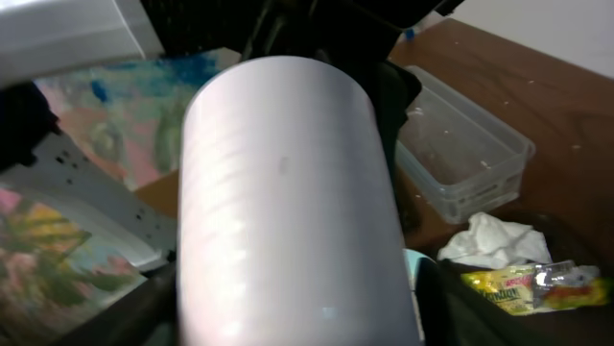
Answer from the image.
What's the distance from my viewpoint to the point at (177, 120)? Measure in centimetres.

91.9

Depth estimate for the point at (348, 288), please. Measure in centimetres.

6.5

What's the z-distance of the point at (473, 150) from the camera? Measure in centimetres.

52.6

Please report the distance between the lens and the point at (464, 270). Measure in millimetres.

404

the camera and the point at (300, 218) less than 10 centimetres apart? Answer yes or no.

Yes

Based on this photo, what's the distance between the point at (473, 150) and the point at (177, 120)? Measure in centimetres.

78.0

